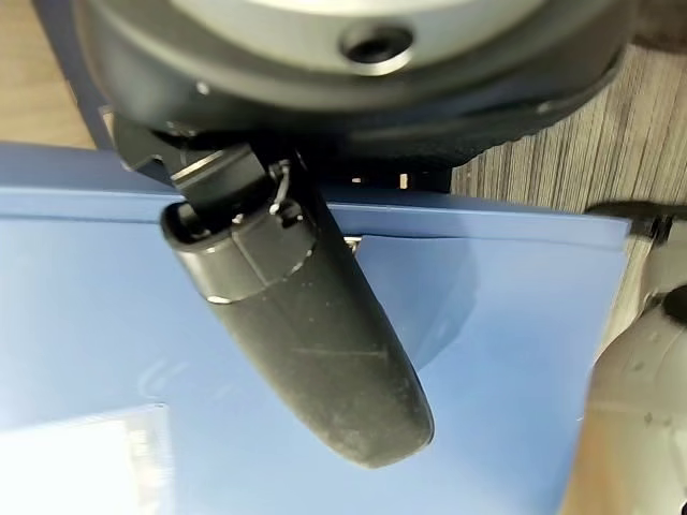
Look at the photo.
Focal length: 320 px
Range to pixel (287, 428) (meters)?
0.150 m
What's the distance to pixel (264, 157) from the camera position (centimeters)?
5.7 cm
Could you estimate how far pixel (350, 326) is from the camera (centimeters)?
7.0 cm
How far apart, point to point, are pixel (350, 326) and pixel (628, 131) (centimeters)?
65.8 cm
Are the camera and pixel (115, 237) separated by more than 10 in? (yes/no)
no
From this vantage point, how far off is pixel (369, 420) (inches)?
3.2 in
